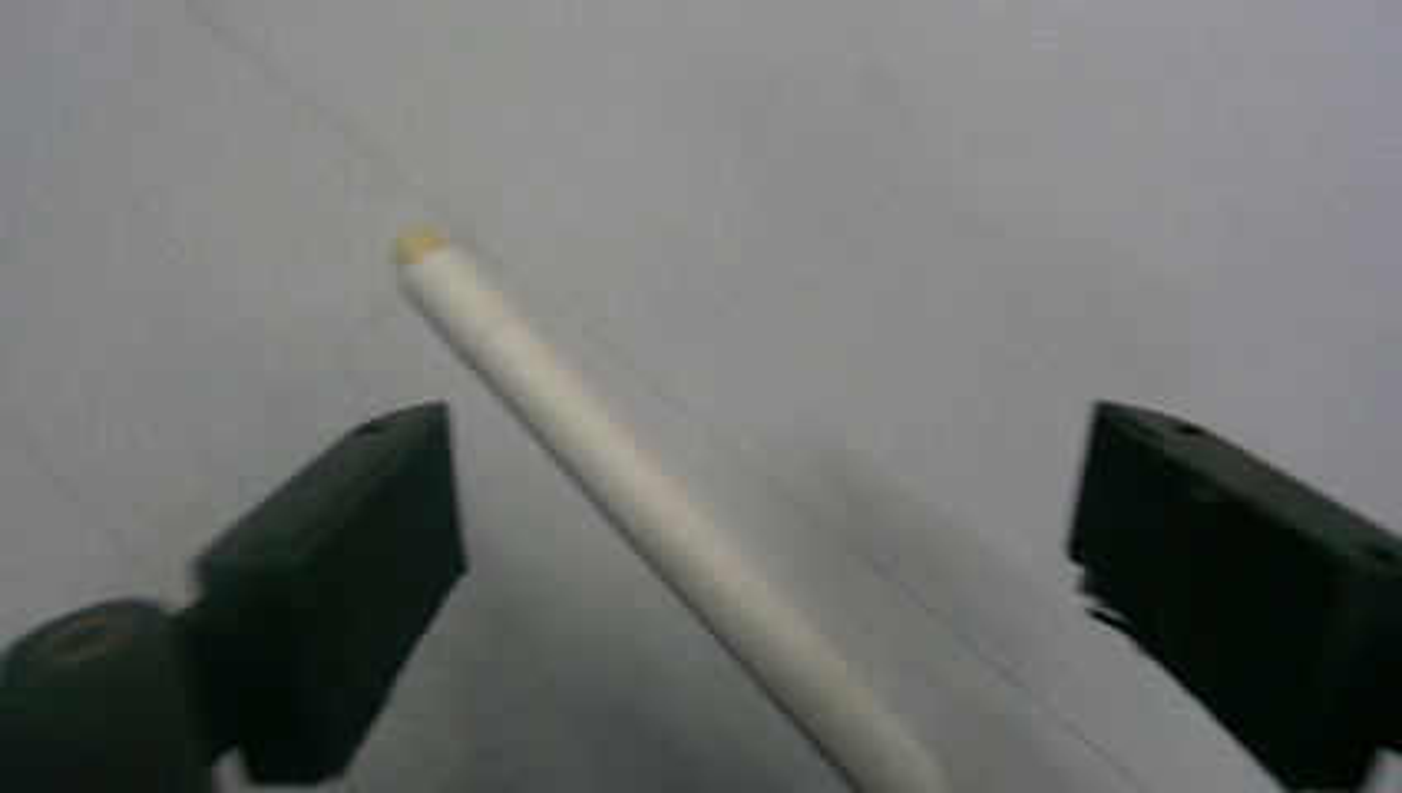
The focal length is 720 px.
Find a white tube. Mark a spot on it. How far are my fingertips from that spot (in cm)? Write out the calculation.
Where the fingertips would meet: at (756, 437), depth ~ 11.2 cm
White tube: at (729, 593), depth ~ 13.9 cm
Ahead = object depth - fingertip depth = 13.9 - 11.2 = 2.7 cm
Right of the fingertips ~ -0.3 cm
Down from the fingertips ~ 3.2 cm
Distance = sqrt(ahead**2 + right**2 + down**2) = sqrt(2.7**2 + (-0.3)**2 + 3.2**2) = 4.2 cm
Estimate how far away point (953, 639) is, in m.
0.14
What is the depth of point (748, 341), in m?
0.15
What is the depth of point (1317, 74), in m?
0.16
